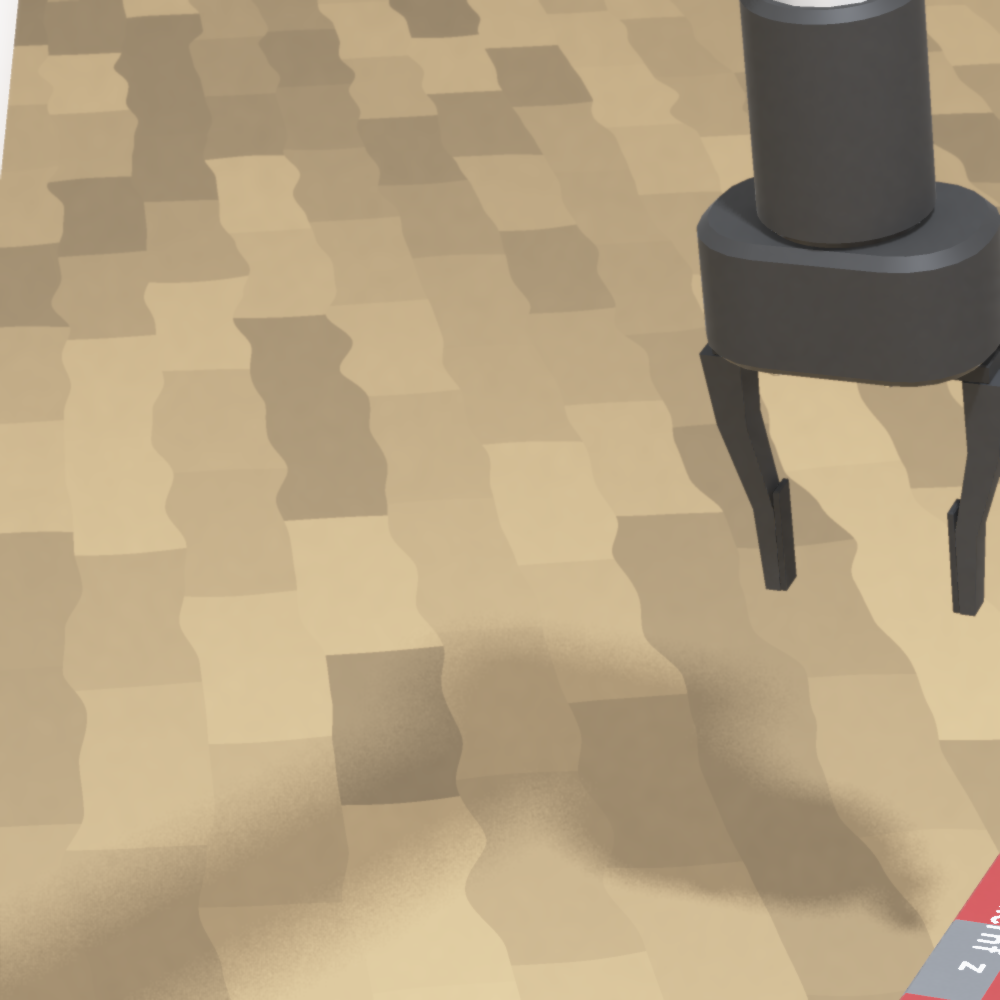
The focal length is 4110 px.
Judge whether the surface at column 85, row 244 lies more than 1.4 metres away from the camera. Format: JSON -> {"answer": true}
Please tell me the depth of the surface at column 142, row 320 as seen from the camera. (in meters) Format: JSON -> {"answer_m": 2.02}
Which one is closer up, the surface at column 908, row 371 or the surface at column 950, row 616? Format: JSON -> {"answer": "surface at column 908, row 371"}
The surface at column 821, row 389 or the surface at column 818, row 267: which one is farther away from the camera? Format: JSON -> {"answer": "surface at column 821, row 389"}
